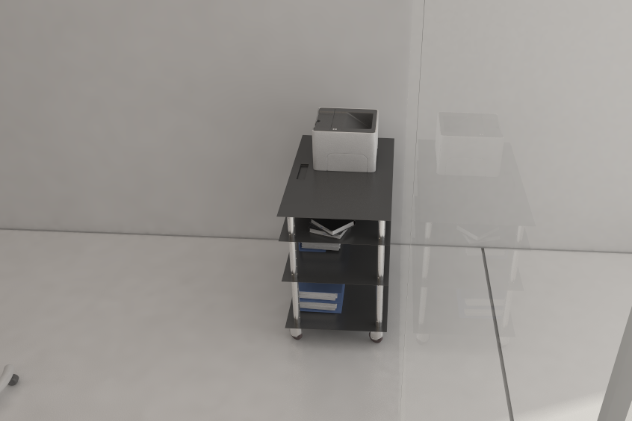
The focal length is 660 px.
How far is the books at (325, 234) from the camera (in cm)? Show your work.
Opposite edges: (309, 231), (345, 233)
Actual span ≈ 19.1 cm
Span in pixels = √((345 − 309)² + (233 − 231)²) = 36 px
Distance from the camera = focal length × actual span ÷ span in pixels = 660 × 19.1 ÷ 36 = 350.2 cm
